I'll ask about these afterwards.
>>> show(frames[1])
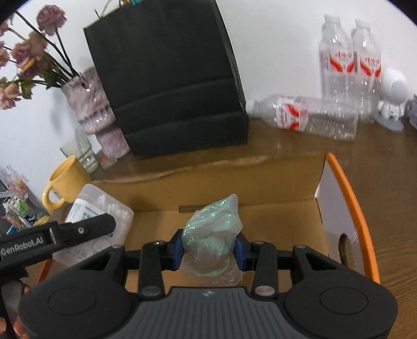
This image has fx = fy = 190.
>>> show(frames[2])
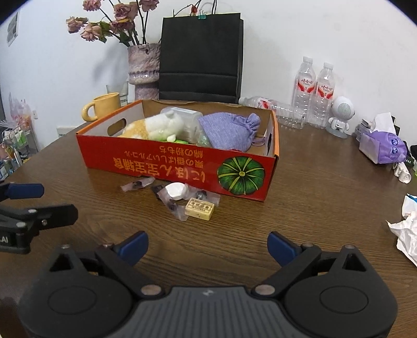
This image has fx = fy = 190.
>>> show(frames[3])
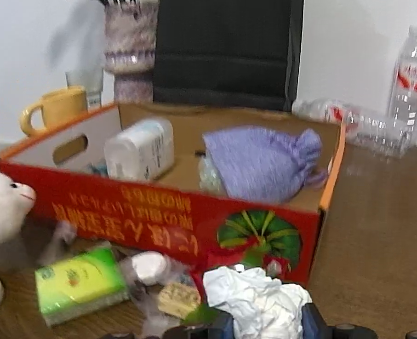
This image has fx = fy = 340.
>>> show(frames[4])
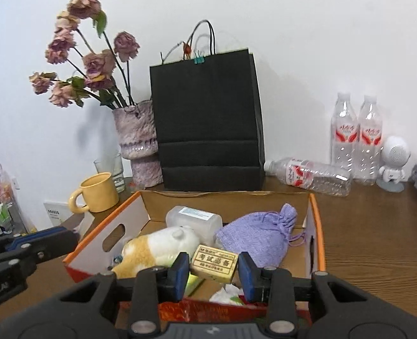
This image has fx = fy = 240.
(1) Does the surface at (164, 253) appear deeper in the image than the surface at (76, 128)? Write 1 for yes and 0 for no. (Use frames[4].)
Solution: 0
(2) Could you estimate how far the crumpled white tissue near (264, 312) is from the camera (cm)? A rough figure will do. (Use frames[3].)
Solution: The crumpled white tissue near (264, 312) sits about 12 centimeters away.
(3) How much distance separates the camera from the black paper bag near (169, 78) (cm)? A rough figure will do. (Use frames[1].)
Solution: It's about 28 centimeters away.
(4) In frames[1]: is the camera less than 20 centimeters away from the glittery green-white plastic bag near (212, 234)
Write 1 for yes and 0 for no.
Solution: 1
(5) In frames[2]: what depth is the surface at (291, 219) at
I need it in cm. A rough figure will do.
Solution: That's 23 centimeters.
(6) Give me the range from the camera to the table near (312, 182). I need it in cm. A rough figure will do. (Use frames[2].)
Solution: Estimated at 30 centimeters.
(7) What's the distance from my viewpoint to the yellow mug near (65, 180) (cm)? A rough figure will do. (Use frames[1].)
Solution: I'd estimate 35 centimeters.
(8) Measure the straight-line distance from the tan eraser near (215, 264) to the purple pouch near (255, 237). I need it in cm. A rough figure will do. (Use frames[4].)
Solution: I'd say 19 centimeters.
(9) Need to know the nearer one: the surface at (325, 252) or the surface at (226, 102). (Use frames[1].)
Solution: Going with the surface at (325, 252).
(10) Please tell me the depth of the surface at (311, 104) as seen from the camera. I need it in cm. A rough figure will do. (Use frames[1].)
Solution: It's roughly 28 centimeters from the lens.
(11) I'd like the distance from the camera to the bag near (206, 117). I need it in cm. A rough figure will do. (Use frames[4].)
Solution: That's 53 centimeters.
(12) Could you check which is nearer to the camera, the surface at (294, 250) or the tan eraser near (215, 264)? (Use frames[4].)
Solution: Pretty sure it's the tan eraser near (215, 264).
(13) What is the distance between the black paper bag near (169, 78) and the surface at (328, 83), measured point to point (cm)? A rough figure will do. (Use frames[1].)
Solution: roughly 31 centimeters
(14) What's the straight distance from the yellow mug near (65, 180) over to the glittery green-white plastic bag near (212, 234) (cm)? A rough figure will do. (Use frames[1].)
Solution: It comes to 40 centimeters.
